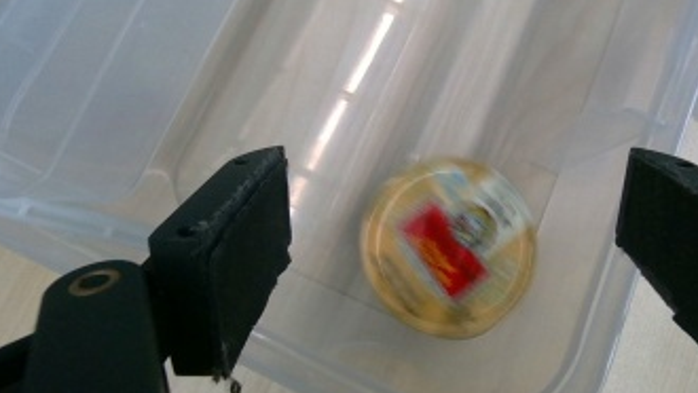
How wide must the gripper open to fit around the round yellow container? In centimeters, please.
7.1 centimetres.
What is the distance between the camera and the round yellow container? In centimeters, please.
18.9 centimetres.
